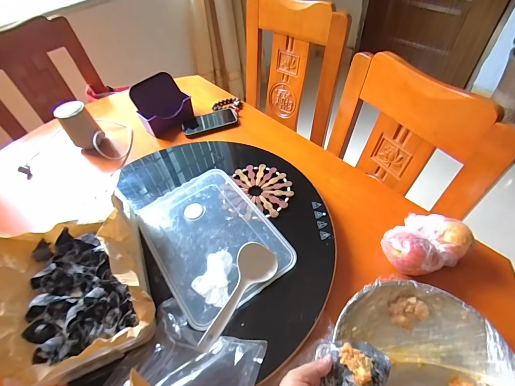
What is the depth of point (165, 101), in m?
0.901
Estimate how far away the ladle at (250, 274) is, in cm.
51.1
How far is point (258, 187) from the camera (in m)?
0.696
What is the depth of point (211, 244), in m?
0.615
